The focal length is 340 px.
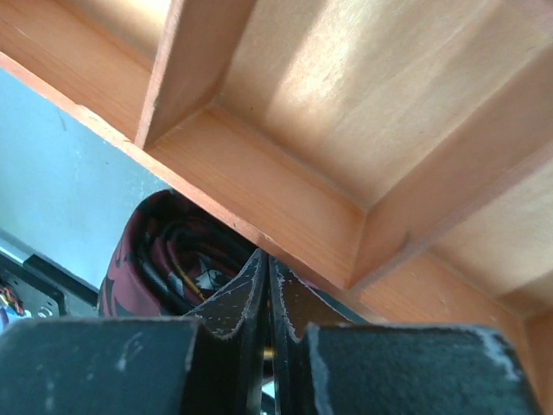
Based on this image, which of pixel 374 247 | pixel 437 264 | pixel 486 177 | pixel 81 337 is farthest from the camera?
pixel 437 264

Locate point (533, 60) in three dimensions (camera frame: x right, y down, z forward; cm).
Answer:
(7.3, -4.2, 9.4)

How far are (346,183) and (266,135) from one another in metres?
0.04

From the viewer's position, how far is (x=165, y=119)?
0.11 metres

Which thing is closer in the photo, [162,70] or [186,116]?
[162,70]

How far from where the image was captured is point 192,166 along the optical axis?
4.46 inches

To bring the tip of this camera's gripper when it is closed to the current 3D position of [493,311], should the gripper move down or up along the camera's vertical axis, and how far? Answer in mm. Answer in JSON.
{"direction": "down", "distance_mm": 23}

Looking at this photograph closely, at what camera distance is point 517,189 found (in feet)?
0.38

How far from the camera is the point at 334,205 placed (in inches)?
5.38

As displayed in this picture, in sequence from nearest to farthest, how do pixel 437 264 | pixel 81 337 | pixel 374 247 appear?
pixel 81 337 → pixel 374 247 → pixel 437 264

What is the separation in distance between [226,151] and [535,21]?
0.325 ft

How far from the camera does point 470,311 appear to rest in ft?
0.44

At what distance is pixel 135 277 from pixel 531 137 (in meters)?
0.15

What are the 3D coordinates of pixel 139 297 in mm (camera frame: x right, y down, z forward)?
(-60, 38, 148)

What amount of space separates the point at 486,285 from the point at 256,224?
0.11 m

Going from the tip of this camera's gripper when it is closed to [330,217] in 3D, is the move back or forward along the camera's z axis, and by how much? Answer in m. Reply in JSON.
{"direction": "back", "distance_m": 0.018}

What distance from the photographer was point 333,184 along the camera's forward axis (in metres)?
0.14

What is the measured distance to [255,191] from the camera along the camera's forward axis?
12.0cm

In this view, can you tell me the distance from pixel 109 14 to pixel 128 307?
0.405 feet

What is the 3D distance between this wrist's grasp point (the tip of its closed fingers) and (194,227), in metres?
0.05

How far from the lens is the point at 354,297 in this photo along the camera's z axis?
11.2 cm

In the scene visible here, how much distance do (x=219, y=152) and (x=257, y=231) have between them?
0.03 m

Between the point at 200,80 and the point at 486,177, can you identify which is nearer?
the point at 486,177

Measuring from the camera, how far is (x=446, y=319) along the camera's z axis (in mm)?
126

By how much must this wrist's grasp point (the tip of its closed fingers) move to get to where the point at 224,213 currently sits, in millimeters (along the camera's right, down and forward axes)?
(-13, -19, -38)

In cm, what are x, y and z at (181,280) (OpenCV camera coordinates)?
(-4.4, 3.2, 15.5)
